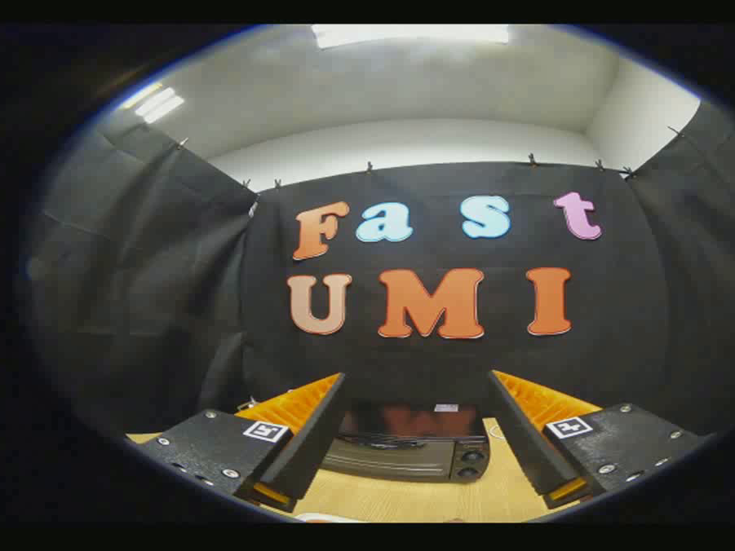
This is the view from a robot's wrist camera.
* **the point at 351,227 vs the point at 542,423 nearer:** point at 542,423
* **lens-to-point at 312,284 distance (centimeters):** 90
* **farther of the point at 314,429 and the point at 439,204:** point at 439,204
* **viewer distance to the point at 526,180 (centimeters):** 73
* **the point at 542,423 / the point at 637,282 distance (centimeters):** 91
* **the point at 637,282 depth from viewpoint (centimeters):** 51
